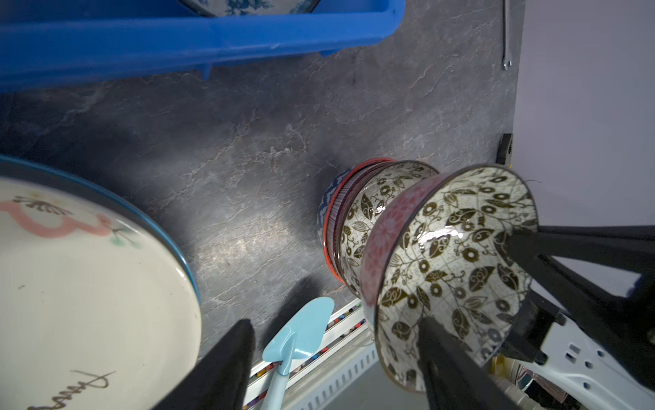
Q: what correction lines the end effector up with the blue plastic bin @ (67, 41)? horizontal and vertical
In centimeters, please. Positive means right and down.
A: -8.2, -9.7
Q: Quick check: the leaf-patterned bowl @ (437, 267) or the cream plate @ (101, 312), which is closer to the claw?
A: leaf-patterned bowl
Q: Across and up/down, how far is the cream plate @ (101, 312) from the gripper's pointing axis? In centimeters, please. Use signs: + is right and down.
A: -14.4, 3.6
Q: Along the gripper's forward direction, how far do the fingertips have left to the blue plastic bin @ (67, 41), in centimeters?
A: 2.5
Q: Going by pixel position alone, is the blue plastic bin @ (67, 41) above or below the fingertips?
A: above
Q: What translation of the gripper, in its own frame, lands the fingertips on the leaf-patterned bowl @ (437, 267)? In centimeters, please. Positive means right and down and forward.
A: 8.2, 3.2, 7.3
